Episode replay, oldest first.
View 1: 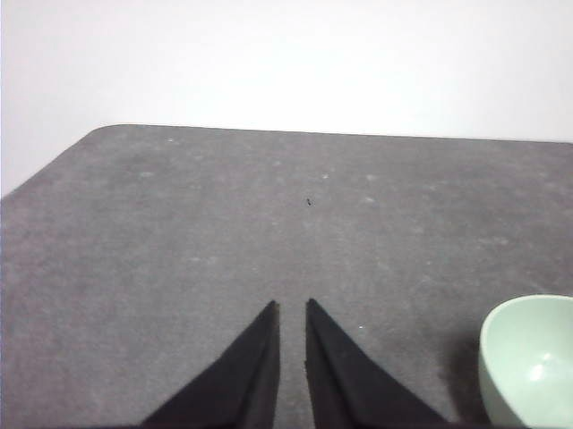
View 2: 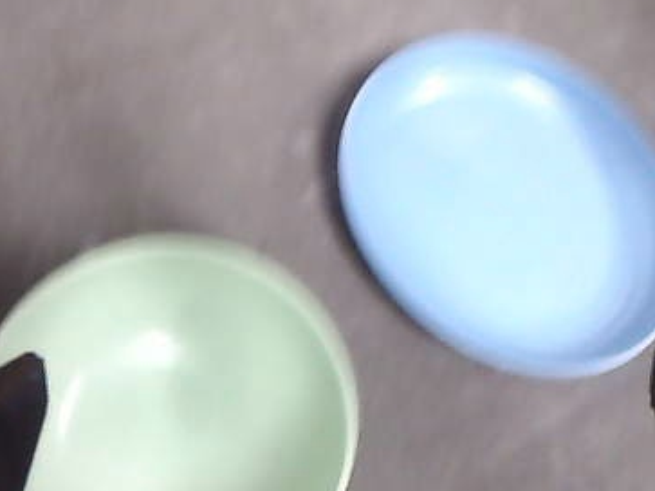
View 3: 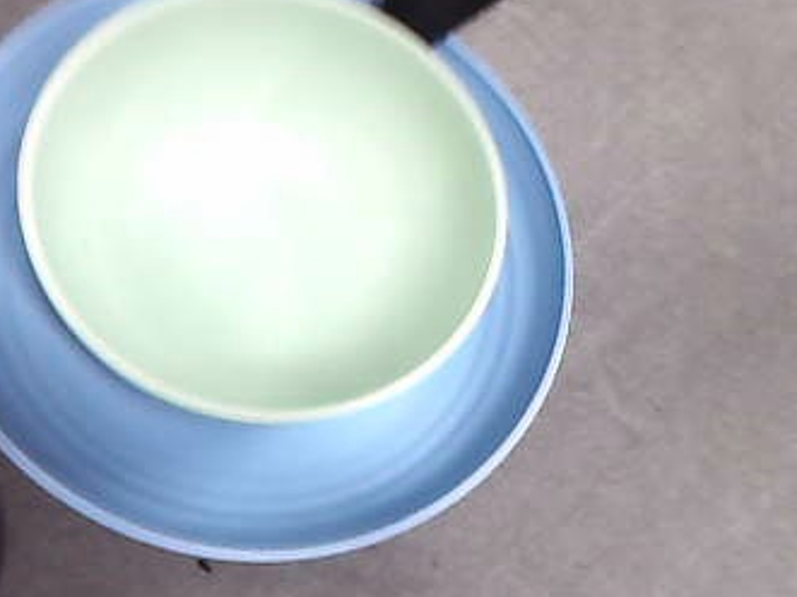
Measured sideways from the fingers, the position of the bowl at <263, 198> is 0.050 m left.
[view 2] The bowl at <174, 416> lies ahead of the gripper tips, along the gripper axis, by 0.182 m.
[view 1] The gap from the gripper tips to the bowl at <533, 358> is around 0.221 m.
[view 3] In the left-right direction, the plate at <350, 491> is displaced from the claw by 0.019 m left.
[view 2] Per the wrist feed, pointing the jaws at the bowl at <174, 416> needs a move down.
